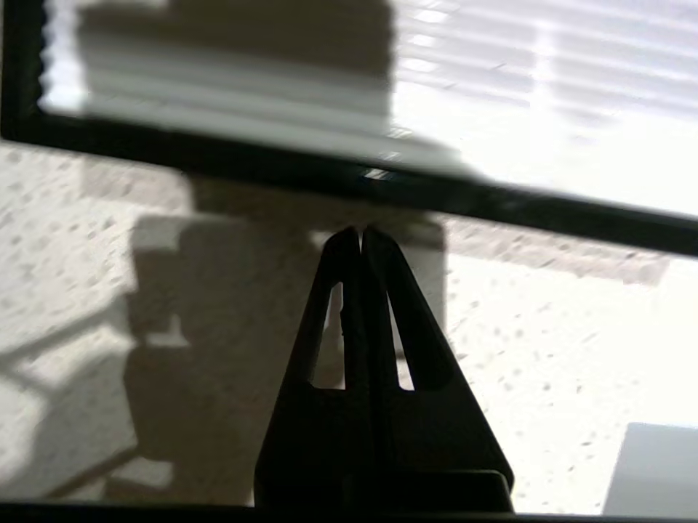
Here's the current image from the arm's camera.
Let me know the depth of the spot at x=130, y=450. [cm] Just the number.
19.0

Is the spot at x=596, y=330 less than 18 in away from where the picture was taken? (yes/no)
yes

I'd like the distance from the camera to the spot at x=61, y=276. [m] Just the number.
0.173

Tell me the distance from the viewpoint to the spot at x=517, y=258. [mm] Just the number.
193

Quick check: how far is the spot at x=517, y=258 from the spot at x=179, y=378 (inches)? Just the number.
5.7

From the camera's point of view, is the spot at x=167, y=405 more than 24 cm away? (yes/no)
no

